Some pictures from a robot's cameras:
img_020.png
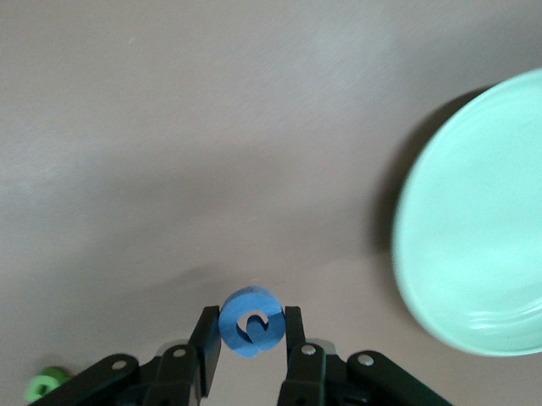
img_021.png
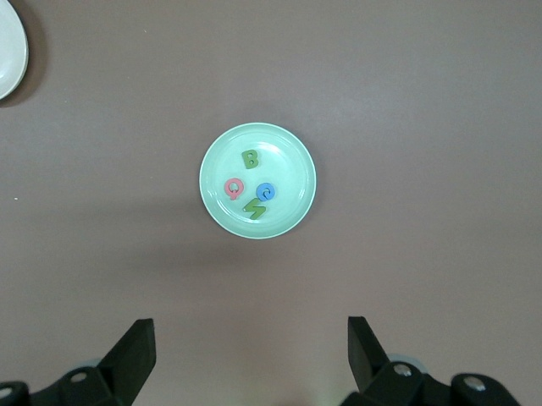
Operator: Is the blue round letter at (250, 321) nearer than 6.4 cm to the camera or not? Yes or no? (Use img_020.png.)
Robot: no
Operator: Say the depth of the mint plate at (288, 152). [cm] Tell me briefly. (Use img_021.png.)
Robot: It's roughly 56.7 cm from the lens.
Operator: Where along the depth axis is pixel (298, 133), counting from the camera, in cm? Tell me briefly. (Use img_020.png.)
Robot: It's 21.7 cm away.
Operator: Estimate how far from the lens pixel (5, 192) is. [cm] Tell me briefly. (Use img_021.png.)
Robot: Looks like 59.3 cm.
